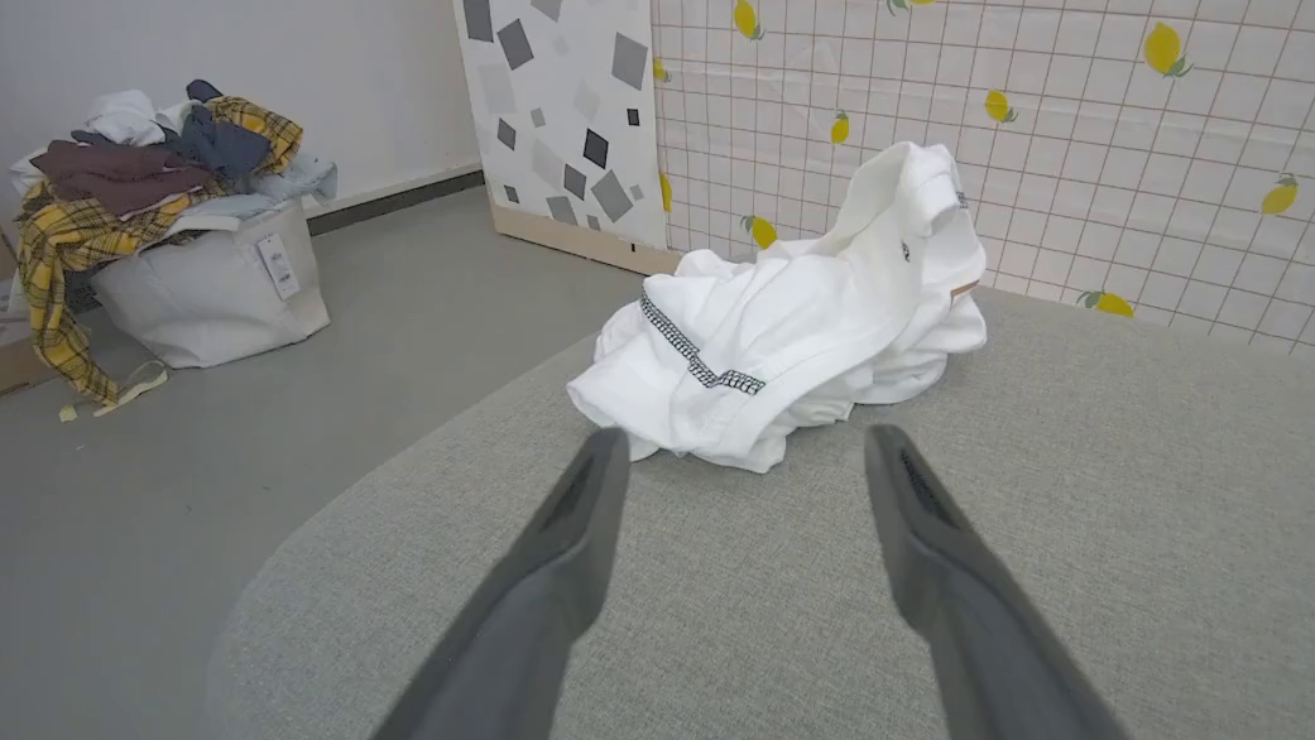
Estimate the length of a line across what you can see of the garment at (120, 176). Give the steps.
True size ≈ 10.3 cm
Endpoints: (117, 215), (123, 147)
Size in pixels = √((123 - 117)² + (215 - 147)²) = 68 px
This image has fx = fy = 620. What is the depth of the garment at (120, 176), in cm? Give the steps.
Depth = focal length × true size / size in pixels = 620 × 10.3 / 68 = 93.9 cm
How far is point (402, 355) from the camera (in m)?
1.188
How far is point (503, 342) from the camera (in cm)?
122.0
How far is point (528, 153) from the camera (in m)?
1.412
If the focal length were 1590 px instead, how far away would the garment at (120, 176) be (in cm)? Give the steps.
Depth = focal length × true size / size in pixels = 1590 × 10.3 / 68 = 240.8 cm
